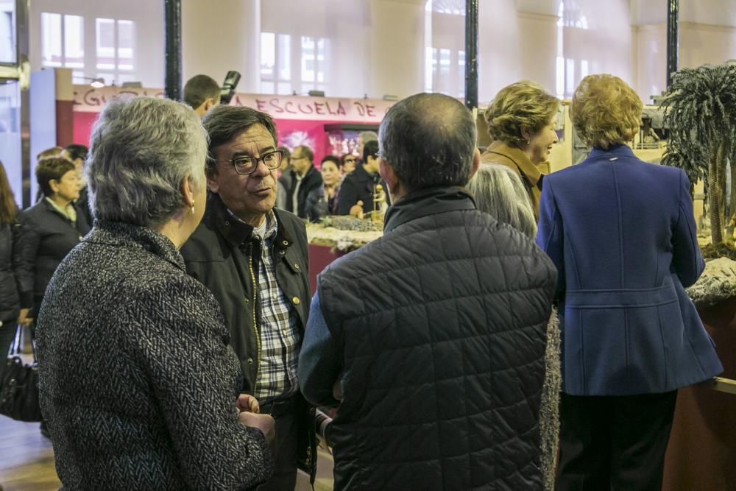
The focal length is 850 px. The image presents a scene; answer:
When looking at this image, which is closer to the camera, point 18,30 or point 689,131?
point 689,131

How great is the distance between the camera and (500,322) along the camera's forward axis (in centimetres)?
153

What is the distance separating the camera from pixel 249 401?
1661 millimetres

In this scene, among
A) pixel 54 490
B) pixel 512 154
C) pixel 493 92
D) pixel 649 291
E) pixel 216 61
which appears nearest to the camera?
pixel 649 291

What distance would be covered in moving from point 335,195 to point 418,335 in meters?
6.65

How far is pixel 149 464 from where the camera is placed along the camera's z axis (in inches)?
53.9

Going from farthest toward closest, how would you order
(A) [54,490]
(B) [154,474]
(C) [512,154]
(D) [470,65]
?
(D) [470,65]
(A) [54,490]
(C) [512,154]
(B) [154,474]

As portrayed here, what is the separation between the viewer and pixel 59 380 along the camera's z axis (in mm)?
1413

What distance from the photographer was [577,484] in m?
2.57

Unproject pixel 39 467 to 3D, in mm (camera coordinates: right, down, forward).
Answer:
(-1653, 1118, 4270)

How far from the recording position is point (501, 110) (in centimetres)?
288

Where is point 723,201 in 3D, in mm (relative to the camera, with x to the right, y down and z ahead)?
(1410, -175, 3363)

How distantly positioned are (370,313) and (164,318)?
1.14 ft

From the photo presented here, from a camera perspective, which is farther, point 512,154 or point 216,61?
point 216,61

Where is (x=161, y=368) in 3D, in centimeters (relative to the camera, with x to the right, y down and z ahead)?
(-32, 19, 133)

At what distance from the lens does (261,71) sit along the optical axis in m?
10.3

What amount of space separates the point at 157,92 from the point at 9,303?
162 inches

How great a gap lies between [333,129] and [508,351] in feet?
26.6

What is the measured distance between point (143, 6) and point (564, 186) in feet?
26.3

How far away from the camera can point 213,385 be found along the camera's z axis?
4.52ft

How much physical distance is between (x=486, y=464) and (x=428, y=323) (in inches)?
10.9

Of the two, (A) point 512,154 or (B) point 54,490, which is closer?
(A) point 512,154

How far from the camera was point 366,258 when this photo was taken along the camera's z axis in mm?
1502
